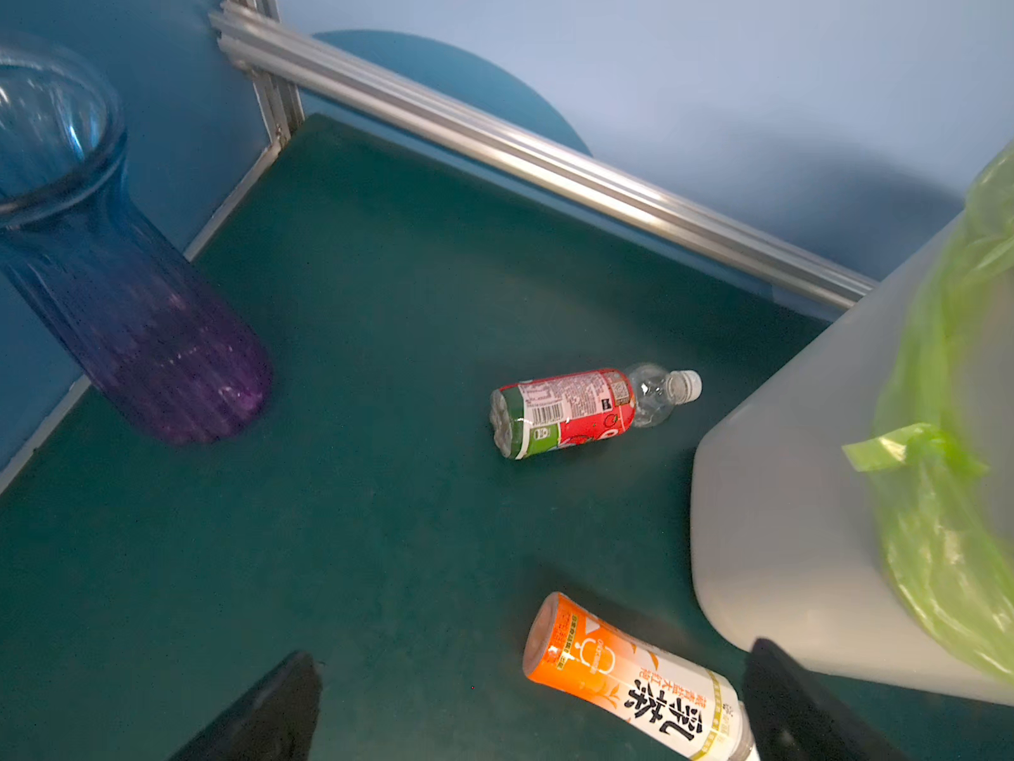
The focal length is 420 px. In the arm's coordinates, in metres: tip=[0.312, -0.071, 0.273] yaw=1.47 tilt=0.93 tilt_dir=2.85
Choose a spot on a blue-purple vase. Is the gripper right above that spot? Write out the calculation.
Blue-purple vase: pixel (105, 265)
Spot straight below the gripper: (441, 638)
Error right in the image ≈ -0.195 m
Error up in the image ≈ 0.167 m
Image right, in the arm's axes = (cos(yaw), sin(yaw)) = (cos(1.47), sin(1.47)) = (0.101, 0.995)
Image up, in the arm's axes = (-sin(yaw), cos(yaw)) = (-0.995, 0.101)
Move = error right × image right + error up × image up = -0.195 × (0.101, 0.995) + 0.167 × (-0.995, 0.101) = (-0.186, -0.177) m
Goal = tip + move = (0.312, -0.071) + (-0.186, -0.177) = (0.126, -0.248) m
Distance to move = √((-0.186)² + (-0.177)²) = 0.257 m
Lined up (within 0.02 m)? 0.257 ≥ 0.02, so no
